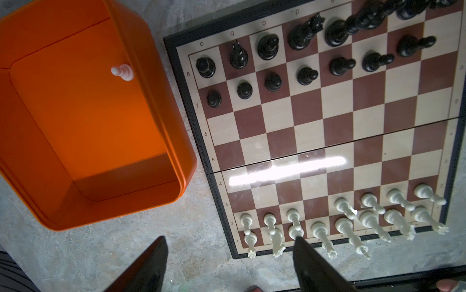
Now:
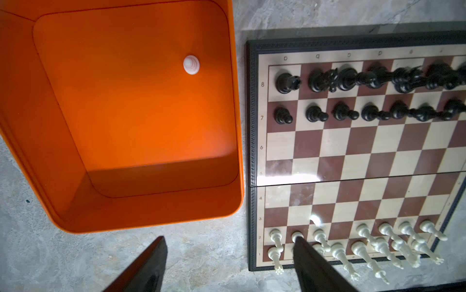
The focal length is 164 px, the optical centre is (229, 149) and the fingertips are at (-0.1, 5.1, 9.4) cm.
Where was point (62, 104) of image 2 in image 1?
[43, 129]
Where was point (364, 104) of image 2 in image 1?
[297, 68]
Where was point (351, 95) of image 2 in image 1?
[280, 62]
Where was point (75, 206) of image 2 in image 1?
[63, 210]
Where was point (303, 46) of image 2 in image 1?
[214, 28]
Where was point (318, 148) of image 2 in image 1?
[262, 124]
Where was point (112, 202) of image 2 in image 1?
[98, 204]
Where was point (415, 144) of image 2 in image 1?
[374, 99]
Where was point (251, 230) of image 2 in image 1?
[221, 217]
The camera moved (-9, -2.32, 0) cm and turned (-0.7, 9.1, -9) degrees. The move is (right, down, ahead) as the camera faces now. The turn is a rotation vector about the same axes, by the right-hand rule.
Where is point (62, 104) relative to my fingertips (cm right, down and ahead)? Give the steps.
In image 1: (43, 129)
Lens distortion: small
Corrected for the turn = (43, 129) rotated by (0.7, -9.1, 9) degrees = (-23, 84)
Disparity in x = -23 - 62 = -85 px
Pixels from centre = -23 - 229 = -252 px
Depth = (focal length × move right - pixels from centre × move ahead) / disparity = (164 × (-9) - (-252) × 0) / (-85) = (-1476 - 0) / (-85) = -1476 / (-85) = 17.4 cm
Right of the camera ≈ -17.8 cm
Down from the camera ≈ -4.6 cm
From the fingertips = (right, down, depth) - fingertips = (-17.8, -4.6, 17.4) - (-0.1, 5.1, 9.4) = (-17.7, -9.7, 8.0) cm
Between the fingers? no
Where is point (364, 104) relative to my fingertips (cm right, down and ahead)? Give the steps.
In image 1: (297, 68)
Lens distortion: small
Corrected for the turn = (297, 68) rotated by (0.7, -9.1, 9) degrees = (280, 79)
Disparity in x = 280 - 364 = -84 px
Pixels from centre = 280 - 229 = 51 px
Depth = (focal length × move right - pixels from centre × move ahead) / disparity = (164 × (-9) - 51 × 0) / (-84) = (-1476 - 0) / (-84) = -1476 / (-84) = 17.6 cm
Right of the camera ≈ 14.5 cm
Down from the camera ≈ -4.6 cm
From the fingertips = (right, down, depth) - fingertips = (14.5, -4.6, 17.6) - (-0.1, 5.1, 9.4) = (14.6, -9.7, 8.2) cm
Between the fingers? no
